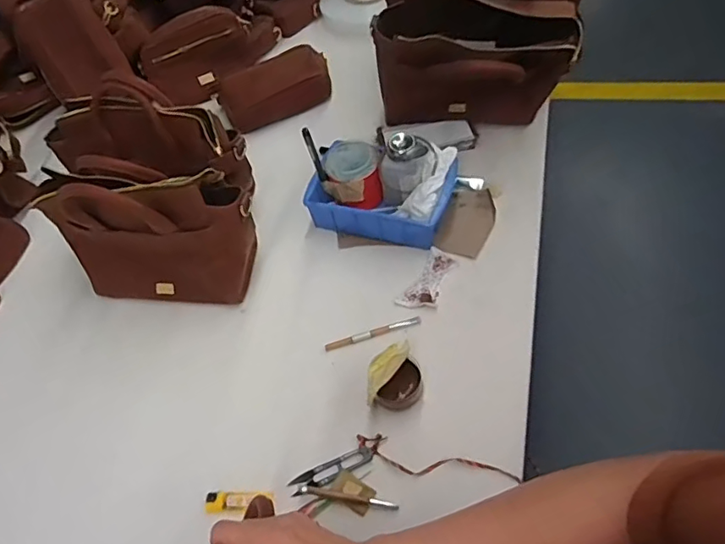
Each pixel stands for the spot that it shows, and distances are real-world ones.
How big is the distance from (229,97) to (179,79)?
0.116m

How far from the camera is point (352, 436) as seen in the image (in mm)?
635

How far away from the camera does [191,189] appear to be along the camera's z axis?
2.042 feet

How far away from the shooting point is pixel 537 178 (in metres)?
0.851

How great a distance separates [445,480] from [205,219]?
41.6cm

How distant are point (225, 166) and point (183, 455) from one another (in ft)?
1.335

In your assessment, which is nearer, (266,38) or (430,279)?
(430,279)

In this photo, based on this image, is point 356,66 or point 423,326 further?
point 356,66

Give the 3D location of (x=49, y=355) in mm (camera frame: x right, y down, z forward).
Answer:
(-469, 126, 756)

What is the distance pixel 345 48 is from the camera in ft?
3.402

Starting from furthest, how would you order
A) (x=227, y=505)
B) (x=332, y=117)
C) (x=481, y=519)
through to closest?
(x=332, y=117) → (x=227, y=505) → (x=481, y=519)

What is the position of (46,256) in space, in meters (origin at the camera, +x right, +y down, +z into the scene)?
(-0.521, -0.025, 0.841)

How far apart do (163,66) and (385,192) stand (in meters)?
0.527

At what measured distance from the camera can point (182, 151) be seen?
731 millimetres

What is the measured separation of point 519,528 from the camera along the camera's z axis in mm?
348

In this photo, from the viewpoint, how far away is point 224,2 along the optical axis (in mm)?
1012

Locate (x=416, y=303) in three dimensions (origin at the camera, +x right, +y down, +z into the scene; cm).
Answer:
(7.1, 4.3, 72.1)

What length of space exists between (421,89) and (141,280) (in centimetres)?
50.7

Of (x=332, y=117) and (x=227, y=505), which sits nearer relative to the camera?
(x=227, y=505)

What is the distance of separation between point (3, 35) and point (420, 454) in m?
1.188

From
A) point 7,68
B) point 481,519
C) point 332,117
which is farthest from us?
point 7,68

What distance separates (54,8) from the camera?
34.11 inches

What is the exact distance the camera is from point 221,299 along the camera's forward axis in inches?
29.07
